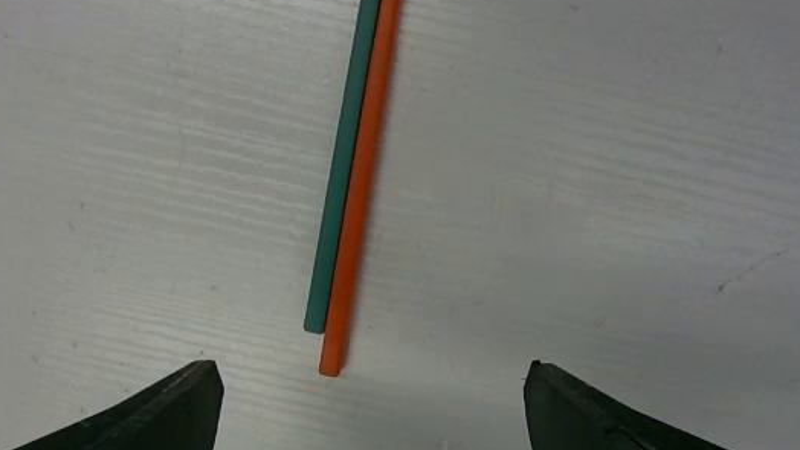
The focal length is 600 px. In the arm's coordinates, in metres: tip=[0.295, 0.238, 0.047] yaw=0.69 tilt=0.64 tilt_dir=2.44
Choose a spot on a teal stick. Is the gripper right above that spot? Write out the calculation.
Teal stick: at (321, 282)
Going straight down, the gripper lands at: (389, 328)
Error right in the picture: about -0.021 m
Error up in the picture: about 0.014 m
Picture right, in the arm's axes = (cos(yaw), sin(yaw)) = (cos(0.69), sin(0.69)) = (0.771, 0.637)
Picture up, in the arm's axes = (-sin(yaw), cos(yaw)) = (-0.637, 0.771)
Move = error right * picture right + error up * picture up = -0.021 * (0.771, 0.637) + 0.014 * (-0.637, 0.771) = (-0.025, -0.003) m
Goal = tip + move = (0.295, 0.238) + (-0.025, -0.003) = (0.270, 0.235) m
Length of the move = sqrt((-0.025)^2 + (-0.003)^2) = 0.025 m
Lined up (within 0.02 m)? 0.025 >= 0.02, so no
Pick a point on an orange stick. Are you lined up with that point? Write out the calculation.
Orange stick: at (390, 19)
Going straight down, the gripper lands at: (389, 328)
Error right in the picture: about 0.001 m
Error up in the picture: about 0.090 m
Picture right, in the arm's axes = (cos(yaw), sin(yaw)) = (cos(0.69), sin(0.69)) = (0.771, 0.637)
Picture up, in the arm's axes = (-sin(yaw), cos(yaw)) = (-0.637, 0.771)
Move = error right * picture right + error up * picture up = 0.001 * (0.771, 0.637) + 0.090 * (-0.637, 0.771) = (-0.057, 0.070) m
Goal = tip + move = (0.295, 0.238) + (-0.057, 0.070) = (0.238, 0.308) m
Length of the move = sqrt((-0.057)^2 + 0.070^2) = 0.090 m
Lined up (within 0.02 m)? 0.090 >= 0.02, so no
